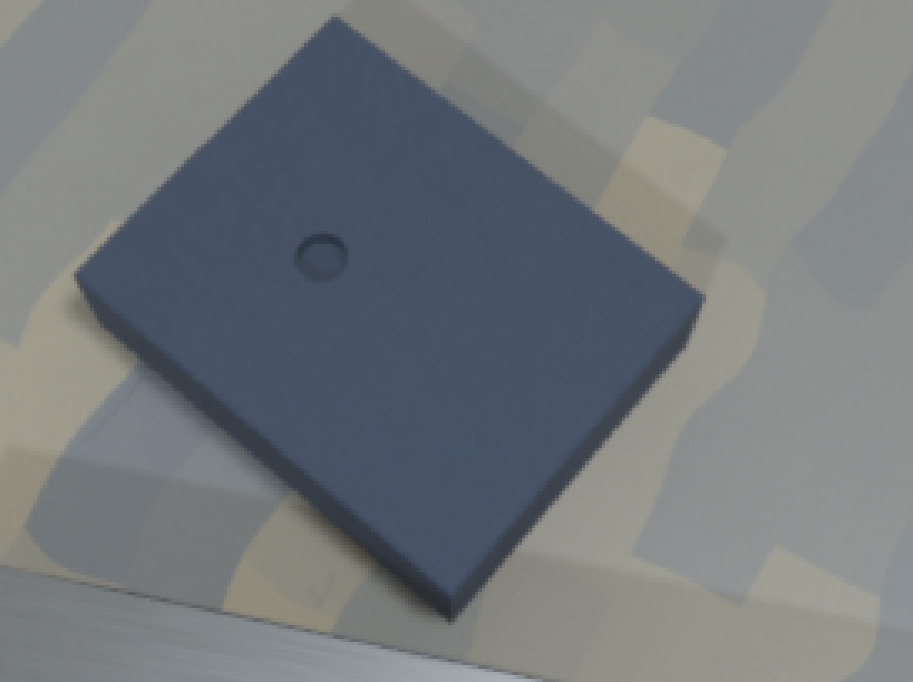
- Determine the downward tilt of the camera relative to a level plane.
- 70°
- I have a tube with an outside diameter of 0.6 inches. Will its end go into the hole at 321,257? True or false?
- false
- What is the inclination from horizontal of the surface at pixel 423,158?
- 0°
